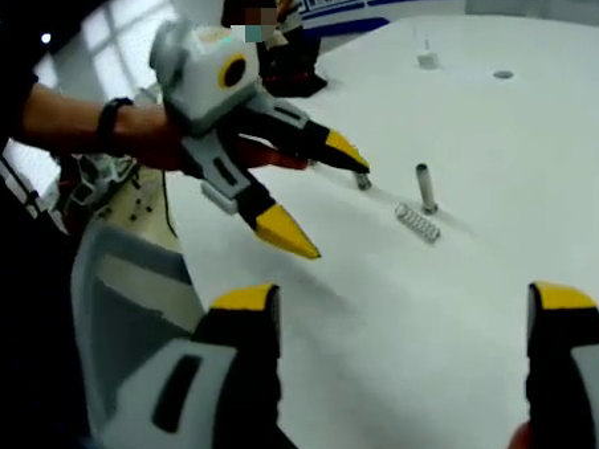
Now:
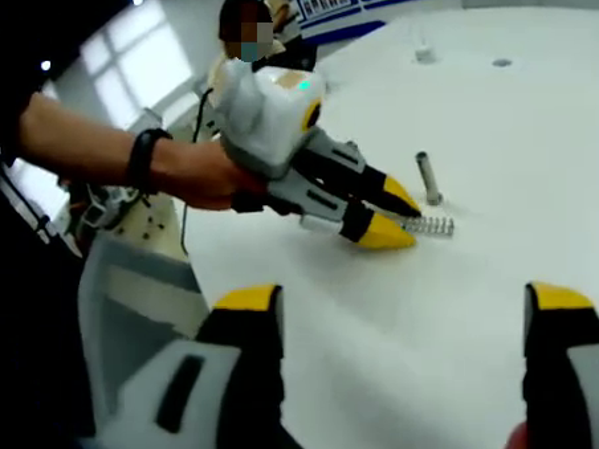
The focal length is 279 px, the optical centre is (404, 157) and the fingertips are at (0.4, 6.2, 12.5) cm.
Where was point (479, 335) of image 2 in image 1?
[472, 339]
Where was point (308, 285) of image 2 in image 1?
[304, 282]
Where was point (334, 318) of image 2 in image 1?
[330, 318]
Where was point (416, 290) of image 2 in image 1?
[412, 294]
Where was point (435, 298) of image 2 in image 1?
[430, 302]
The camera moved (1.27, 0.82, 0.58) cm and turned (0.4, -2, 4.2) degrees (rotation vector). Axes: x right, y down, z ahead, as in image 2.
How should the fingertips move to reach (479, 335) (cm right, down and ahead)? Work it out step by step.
In image 1: (472, 339)
Lens distortion: too large to triangulate
Depth ≈ 15.9 cm
Right of the camera ≈ 5.1 cm
Down from the camera ≈ 12.3 cm
From the fingertips = (right, down, depth) − fingertips = (5.1, 12.3, 15.9) − (0.4, 6.2, 12.5) = (4.7, 6.1, 3.4) cm
Between the fingers? no
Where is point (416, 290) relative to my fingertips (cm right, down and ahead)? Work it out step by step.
In image 1: (412, 294)
Lens distortion: noticeable, but triangulation still works here
Without the rotation = (412, 294) rotated by (-0.4, 2, -4.2) degrees = (432, 295)
Parallax in x = 432 − 416 = 16 px
Pixels from centre = 432 − 404 = 28 px
Depth = (focal length × move right − pixels from centre × move ahead) / parallax = (279 × 1.27 − 28 × 0.58) / 16 = (354.33 − 16.24) / 16 = 338.09 / 16 = 21.1 cm
Right of the camera ≈ 1.0 cm
Down from the camera ≈ 11.0 cm
From the fingertips = (right, down, depth) − fingertips = (1.0, 11.0, 21.1) − (0.4, 6.2, 12.5) = (0.6, 4.8, 8.6) cm
Between the fingers? no
